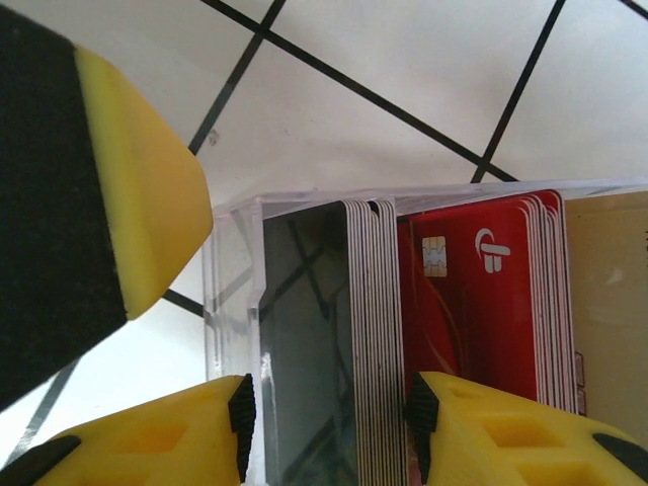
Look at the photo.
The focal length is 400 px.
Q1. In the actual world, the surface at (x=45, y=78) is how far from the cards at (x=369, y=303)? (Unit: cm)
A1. 6.9

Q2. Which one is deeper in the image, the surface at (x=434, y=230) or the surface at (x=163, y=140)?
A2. surface at (x=434, y=230)

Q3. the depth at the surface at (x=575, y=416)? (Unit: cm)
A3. 6.6

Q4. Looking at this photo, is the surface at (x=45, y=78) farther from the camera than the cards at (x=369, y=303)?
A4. No

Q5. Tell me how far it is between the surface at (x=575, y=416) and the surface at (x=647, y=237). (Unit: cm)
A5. 5.0

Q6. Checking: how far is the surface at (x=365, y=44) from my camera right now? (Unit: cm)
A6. 15.3

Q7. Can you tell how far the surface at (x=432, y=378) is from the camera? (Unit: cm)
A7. 8.4

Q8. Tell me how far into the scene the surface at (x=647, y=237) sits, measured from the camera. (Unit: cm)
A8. 9.0

